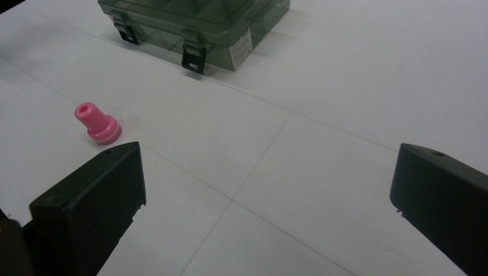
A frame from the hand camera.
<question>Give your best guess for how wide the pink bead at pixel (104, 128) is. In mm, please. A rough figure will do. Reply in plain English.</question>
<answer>Measured across, the pink bead at pixel (104, 128) comes to 21 mm.</answer>
